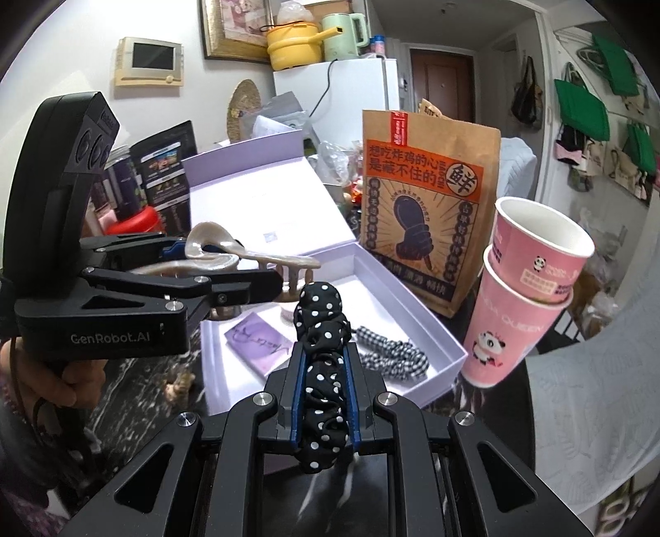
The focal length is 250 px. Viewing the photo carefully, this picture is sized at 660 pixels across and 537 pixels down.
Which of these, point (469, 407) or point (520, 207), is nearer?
point (520, 207)

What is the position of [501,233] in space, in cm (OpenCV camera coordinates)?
(12.3, -3.4, 14.4)

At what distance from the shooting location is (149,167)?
355mm

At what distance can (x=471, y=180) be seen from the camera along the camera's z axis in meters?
0.199

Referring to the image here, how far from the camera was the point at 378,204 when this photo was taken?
297 millimetres

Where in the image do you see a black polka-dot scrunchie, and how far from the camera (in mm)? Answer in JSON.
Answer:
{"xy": [322, 331], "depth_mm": 115}

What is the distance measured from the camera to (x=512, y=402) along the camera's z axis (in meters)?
0.193

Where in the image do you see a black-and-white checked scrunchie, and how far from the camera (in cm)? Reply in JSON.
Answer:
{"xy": [392, 355], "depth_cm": 24.6}

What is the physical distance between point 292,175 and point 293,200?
0.065 m

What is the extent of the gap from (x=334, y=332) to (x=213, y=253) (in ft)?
0.292

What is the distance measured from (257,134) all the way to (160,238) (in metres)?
0.525

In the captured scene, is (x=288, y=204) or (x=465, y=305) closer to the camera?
(x=465, y=305)

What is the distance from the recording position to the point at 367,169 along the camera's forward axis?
278 mm

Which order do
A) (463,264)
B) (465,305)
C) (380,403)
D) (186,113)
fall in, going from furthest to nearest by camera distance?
1. (186,113)
2. (465,305)
3. (463,264)
4. (380,403)

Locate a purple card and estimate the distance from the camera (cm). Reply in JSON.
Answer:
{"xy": [258, 341], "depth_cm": 27.8}

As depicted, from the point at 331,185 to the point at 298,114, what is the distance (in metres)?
0.288

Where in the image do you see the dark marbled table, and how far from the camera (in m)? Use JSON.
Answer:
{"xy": [136, 380], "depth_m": 0.256}

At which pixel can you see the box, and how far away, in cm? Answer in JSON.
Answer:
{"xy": [417, 318], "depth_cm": 25.8}

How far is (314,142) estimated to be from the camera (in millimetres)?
596

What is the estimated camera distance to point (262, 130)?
1.751 feet

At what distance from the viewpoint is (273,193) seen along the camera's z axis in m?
0.386

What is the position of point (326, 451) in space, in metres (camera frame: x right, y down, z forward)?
(0.000, 0.066, 0.083)
